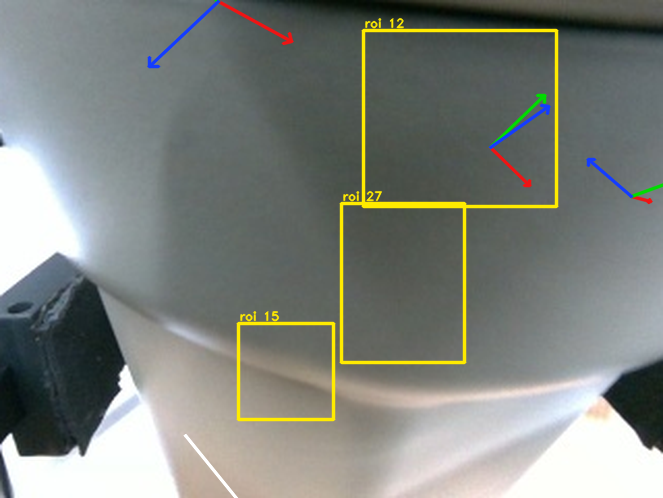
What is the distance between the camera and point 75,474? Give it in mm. 288 mm
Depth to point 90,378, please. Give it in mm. 76 mm
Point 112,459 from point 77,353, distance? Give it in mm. 280 mm
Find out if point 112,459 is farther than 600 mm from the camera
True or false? False
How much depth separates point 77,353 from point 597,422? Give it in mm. 310 mm
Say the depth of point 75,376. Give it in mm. 73 mm
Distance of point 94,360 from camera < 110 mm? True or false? True
